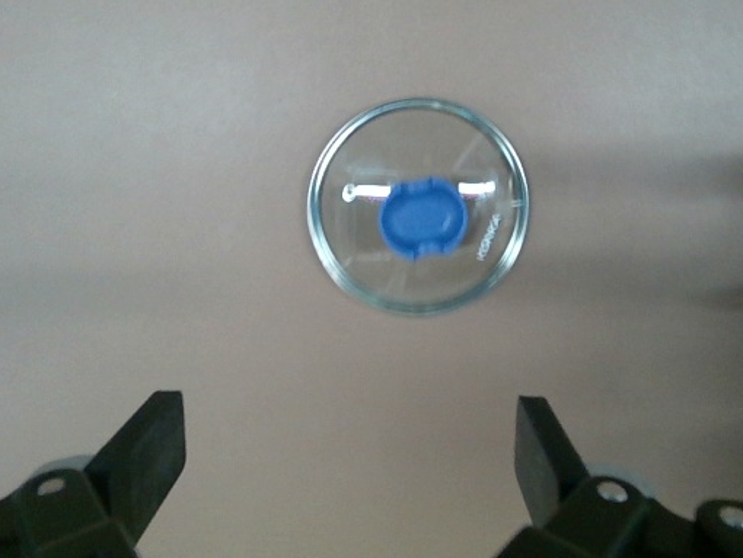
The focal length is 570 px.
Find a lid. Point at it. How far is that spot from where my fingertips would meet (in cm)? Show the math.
Where the fingertips would meet: at (350, 428), depth ≈ 16.4 cm
Lid: at (353, 172), depth ≈ 44.6 cm
Ahead = object depth - fingertip depth = 44.6 - 16.4 = 28.2 cm
Right of the fingertips ≈ -1.6 cm
Down from the fingertips ≈ -9.5 cm
Distance = sqrt(ahead^2 + right^2 + down^2) = sqrt(28.2^2 + (-1.6)^2 + (-9.5)^2) = 29.8 cm
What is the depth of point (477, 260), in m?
0.455
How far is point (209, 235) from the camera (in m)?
0.454
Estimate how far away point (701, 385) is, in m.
0.470
